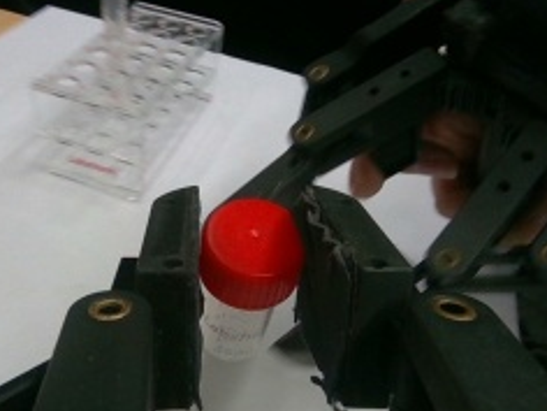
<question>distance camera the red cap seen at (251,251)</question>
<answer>~89 millimeters</answer>
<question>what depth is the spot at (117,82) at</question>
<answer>~330 millimeters</answer>
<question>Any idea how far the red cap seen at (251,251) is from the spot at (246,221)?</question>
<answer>~7 millimeters</answer>
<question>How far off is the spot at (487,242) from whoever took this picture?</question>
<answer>~134 millimeters</answer>
